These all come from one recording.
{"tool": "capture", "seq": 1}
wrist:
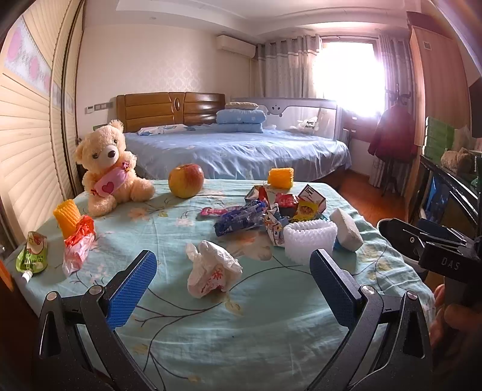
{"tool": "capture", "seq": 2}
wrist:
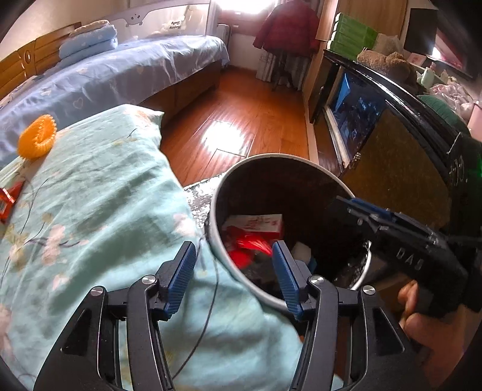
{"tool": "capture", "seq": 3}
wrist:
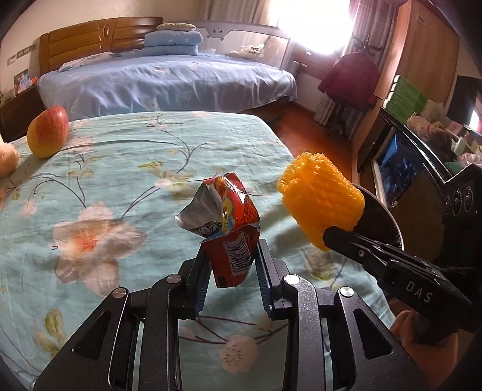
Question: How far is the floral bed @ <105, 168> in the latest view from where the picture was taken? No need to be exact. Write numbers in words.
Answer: Twenty-one centimetres.

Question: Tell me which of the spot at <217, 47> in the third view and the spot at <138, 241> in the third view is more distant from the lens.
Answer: The spot at <217, 47> in the third view.

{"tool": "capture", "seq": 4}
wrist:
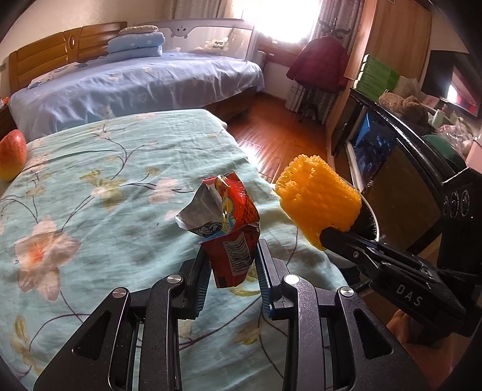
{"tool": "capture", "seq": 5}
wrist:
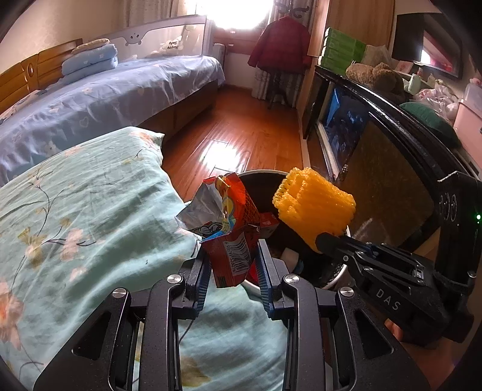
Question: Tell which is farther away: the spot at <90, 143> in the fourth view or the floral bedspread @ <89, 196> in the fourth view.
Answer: The spot at <90, 143> in the fourth view.

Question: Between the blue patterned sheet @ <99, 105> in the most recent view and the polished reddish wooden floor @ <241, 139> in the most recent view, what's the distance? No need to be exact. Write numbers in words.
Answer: Ninety-nine centimetres.

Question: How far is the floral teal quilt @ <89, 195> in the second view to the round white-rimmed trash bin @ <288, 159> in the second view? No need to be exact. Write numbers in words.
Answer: Twenty-five centimetres.

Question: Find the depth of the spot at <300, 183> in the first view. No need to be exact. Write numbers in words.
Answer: Fifty-seven centimetres.

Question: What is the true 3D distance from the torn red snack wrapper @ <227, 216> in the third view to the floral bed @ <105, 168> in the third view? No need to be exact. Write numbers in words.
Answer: Twenty centimetres.

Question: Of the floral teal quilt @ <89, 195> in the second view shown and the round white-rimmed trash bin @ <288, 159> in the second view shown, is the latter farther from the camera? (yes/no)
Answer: Yes.

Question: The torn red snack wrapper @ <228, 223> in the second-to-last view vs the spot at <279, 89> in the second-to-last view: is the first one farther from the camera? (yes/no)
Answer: No.

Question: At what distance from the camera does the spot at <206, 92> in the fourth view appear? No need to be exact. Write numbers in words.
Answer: Eighty-two centimetres.

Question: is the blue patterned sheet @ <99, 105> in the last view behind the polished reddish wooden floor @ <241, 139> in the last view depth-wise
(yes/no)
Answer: No.

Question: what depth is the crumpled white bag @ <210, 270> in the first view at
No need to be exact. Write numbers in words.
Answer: Twenty-one centimetres.

